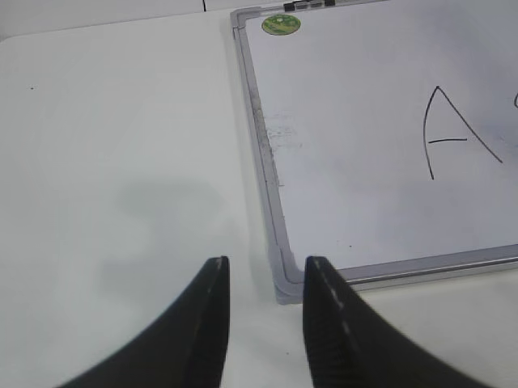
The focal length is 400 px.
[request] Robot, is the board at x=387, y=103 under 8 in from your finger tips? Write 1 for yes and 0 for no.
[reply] 0
